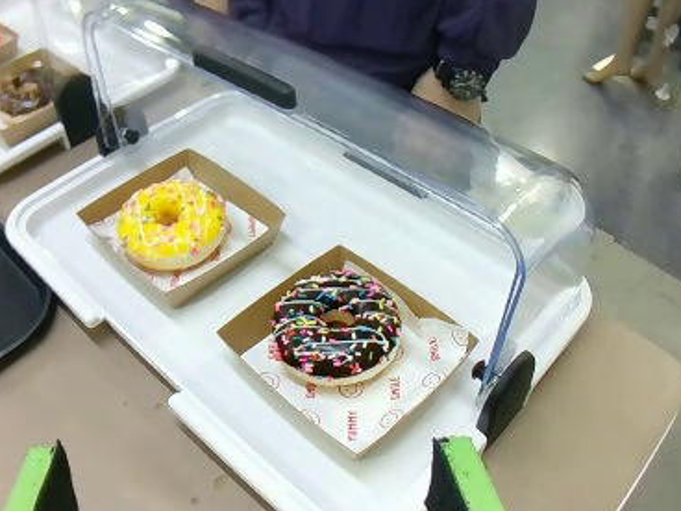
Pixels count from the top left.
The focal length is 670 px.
Question: If this photo were printed on thin paper and viewed from the back against a light, which side would the yellow donut be on, right or left?
Answer: right

Question: Which way should the camera pan to push the yellow donut out of the frame as quickly as possible: right or left?
Answer: right

